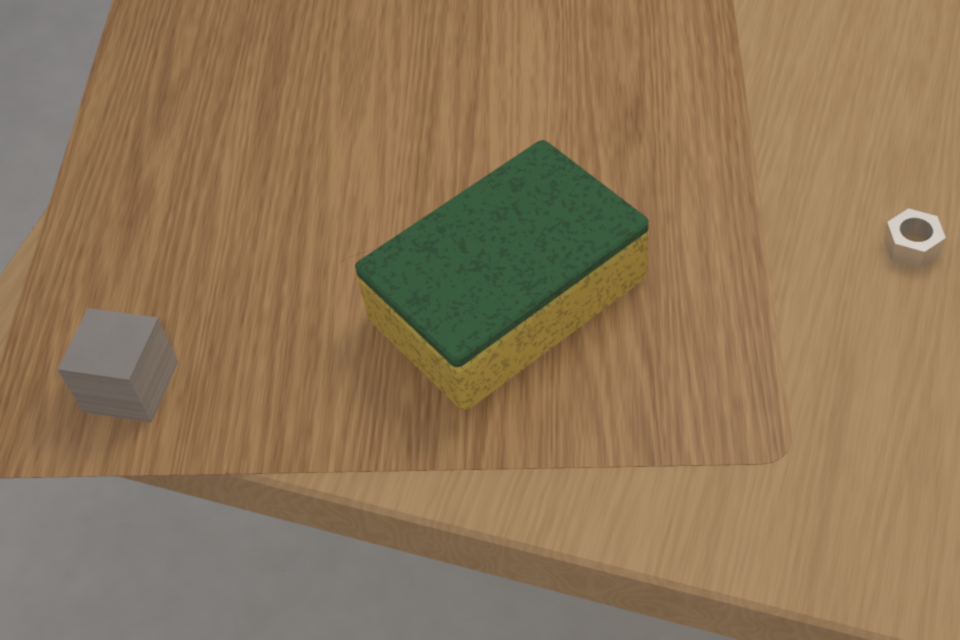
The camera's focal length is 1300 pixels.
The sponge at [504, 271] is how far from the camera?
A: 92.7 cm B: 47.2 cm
B
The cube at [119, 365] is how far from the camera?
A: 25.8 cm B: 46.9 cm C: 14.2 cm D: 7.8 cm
B
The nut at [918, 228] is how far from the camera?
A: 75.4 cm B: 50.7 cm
B
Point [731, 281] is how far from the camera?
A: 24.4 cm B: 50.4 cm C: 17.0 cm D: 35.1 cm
B
